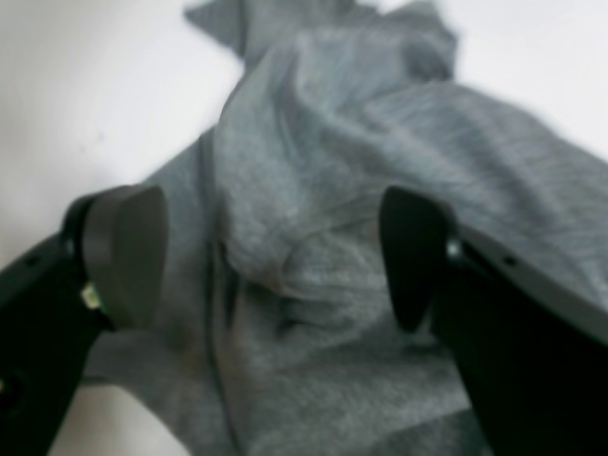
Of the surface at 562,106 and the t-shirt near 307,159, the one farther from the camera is the surface at 562,106.
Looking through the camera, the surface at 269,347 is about 0.200 metres away.
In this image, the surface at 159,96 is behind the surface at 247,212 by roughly 0.048 metres.
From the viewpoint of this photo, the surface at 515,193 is 0.237 metres away.
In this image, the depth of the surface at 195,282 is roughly 0.220 metres.
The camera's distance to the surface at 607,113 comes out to 0.296 metres.
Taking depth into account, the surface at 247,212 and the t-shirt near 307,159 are 0.058 metres apart.
